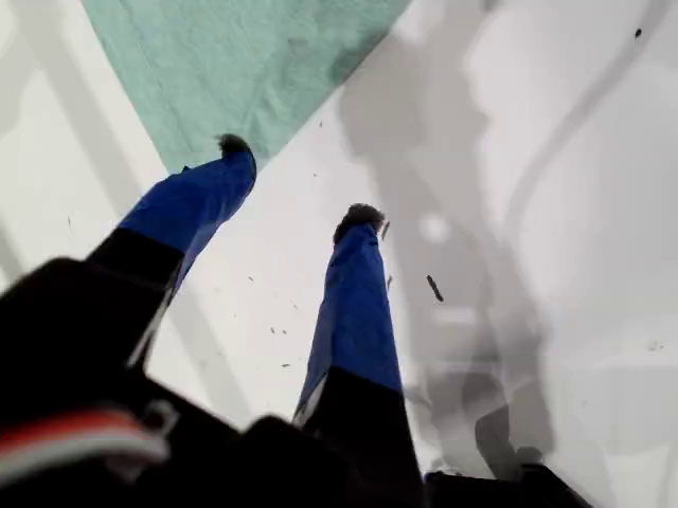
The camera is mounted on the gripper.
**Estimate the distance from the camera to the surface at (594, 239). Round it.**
The depth is 8 inches.

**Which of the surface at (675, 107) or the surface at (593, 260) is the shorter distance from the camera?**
It's the surface at (675, 107).

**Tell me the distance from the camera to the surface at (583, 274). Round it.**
Close to 8 inches.

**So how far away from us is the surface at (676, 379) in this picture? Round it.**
I'd say 8 inches.

